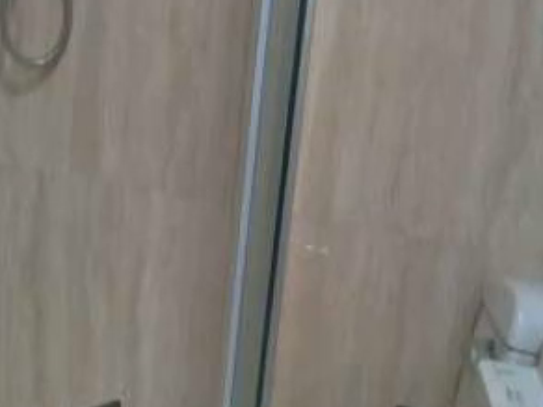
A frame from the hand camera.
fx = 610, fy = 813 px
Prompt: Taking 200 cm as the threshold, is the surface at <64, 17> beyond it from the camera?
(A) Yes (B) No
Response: B

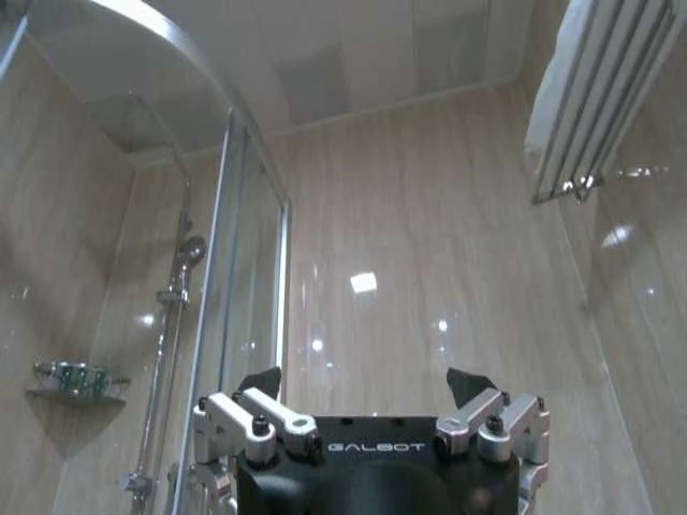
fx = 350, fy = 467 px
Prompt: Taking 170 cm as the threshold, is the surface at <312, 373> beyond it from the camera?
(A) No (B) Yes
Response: A

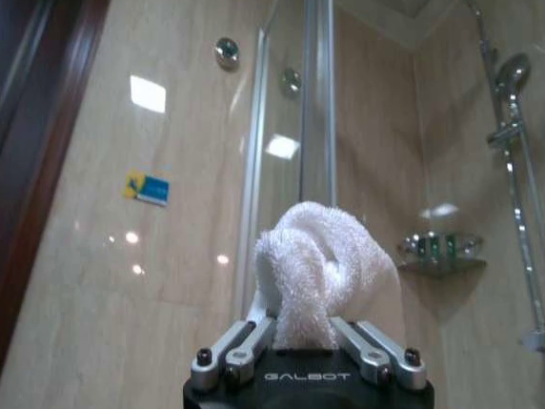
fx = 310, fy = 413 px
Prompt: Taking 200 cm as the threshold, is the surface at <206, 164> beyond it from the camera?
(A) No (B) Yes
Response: A

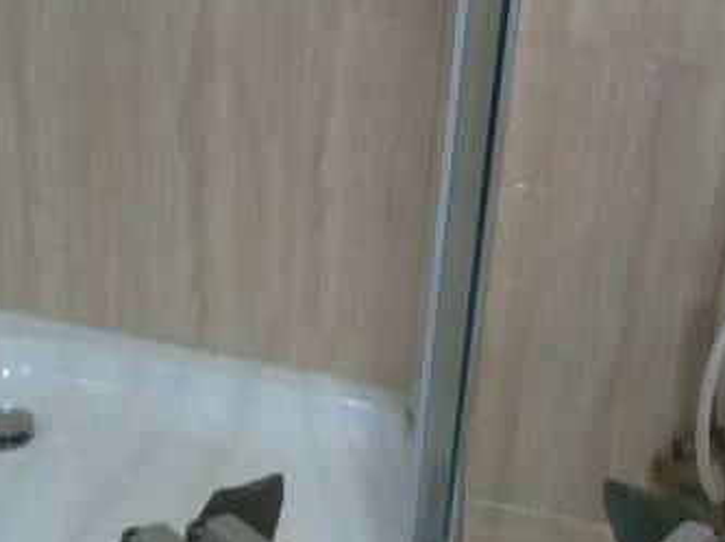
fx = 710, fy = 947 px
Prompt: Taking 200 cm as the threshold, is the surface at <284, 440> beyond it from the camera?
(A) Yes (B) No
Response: B

